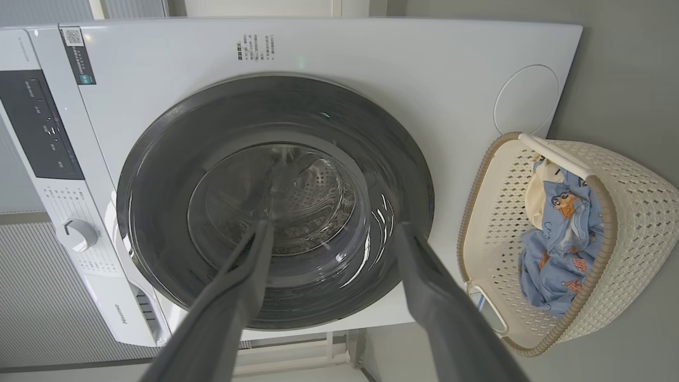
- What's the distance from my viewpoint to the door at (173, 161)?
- 39.5 centimetres.
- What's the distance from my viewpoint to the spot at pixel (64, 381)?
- 170.8 centimetres.
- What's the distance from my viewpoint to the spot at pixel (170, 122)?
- 35.6 centimetres.
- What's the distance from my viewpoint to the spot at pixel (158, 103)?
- 38.4 centimetres.
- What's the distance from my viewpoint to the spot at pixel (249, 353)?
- 183.4 centimetres.
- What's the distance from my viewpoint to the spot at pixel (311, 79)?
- 36.4 centimetres.
